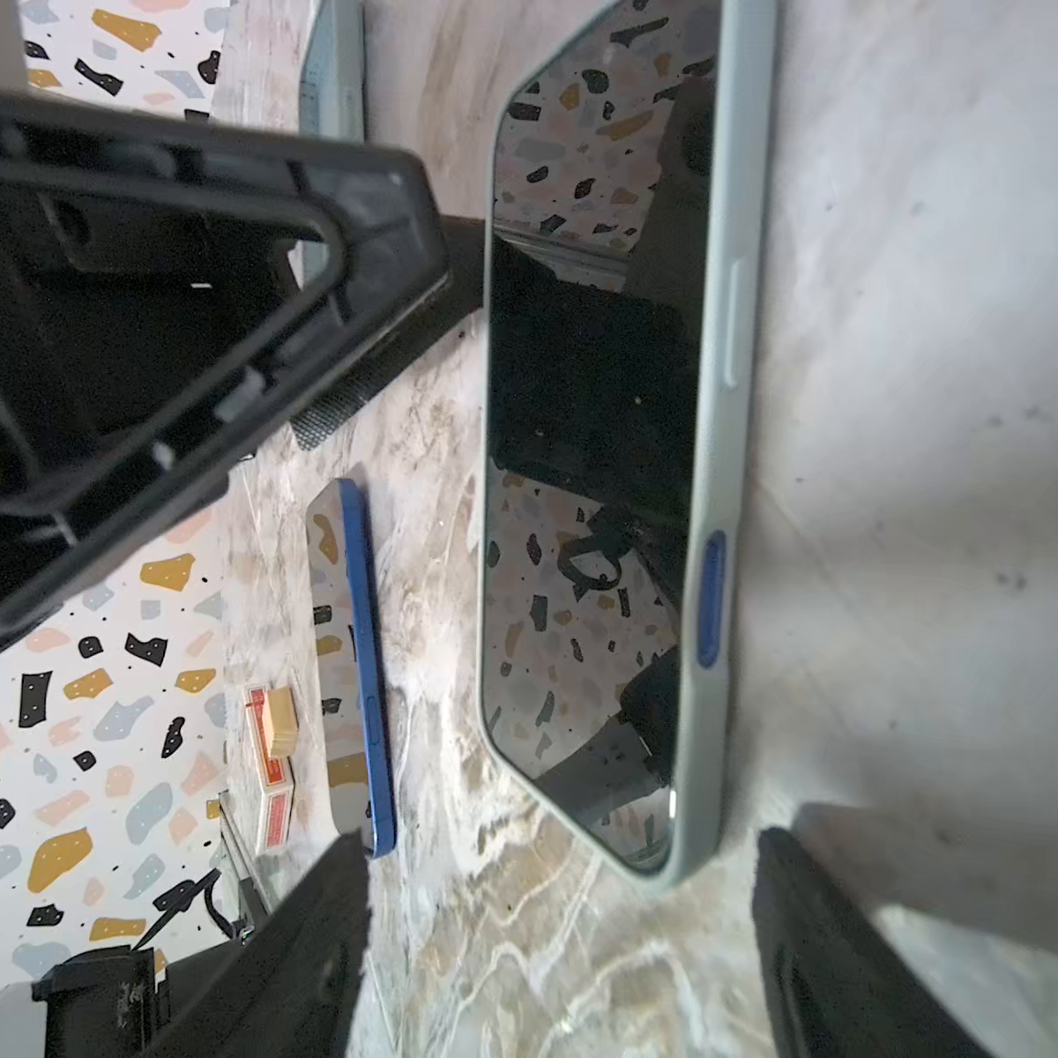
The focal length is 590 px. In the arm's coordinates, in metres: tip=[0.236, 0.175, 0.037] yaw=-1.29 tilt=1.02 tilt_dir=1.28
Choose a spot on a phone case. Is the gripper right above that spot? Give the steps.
Phone case: at (338, 526)
Spot straight below the gripper: (644, 833)
Gap right in the picture ≈ -0.186 m
Gap up in the picture ≈ 0.053 m
Picture right, in the arm's axes = (cos(yaw), sin(yaw)) = (cos(-1.29), sin(-1.29)) = (0.277, -0.961)
Picture up, in the arm's axes = (-sin(yaw), cos(yaw)) = (0.961, 0.277)
Move = gap right · picture right + gap up · picture up = -0.186 · (0.277, -0.961) + 0.053 · (0.961, 0.277) = (-0.001, 0.193) m
New position = tip + move = (0.236, 0.175) + (-0.001, 0.193) = (0.235, 0.368) m
Length of the move = √((-0.001)² + 0.193²) = 0.193 m
Lined up (within 0.02 m)? 0.193 ≥ 0.02, so no
